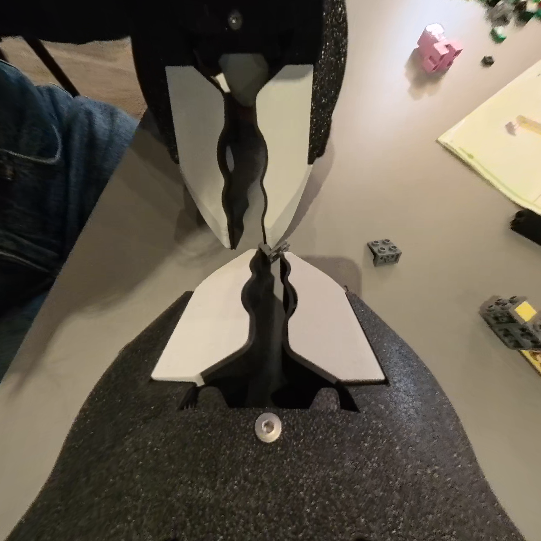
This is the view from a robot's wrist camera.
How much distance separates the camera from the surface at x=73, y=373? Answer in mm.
About 128 mm.
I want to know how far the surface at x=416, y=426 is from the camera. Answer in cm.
About 5.3 cm.
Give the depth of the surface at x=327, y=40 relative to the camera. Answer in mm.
About 97 mm.
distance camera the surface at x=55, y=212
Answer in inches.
About 8.4 in.
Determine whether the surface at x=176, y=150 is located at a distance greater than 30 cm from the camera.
Nope.
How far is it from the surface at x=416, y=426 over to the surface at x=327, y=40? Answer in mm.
About 141 mm.
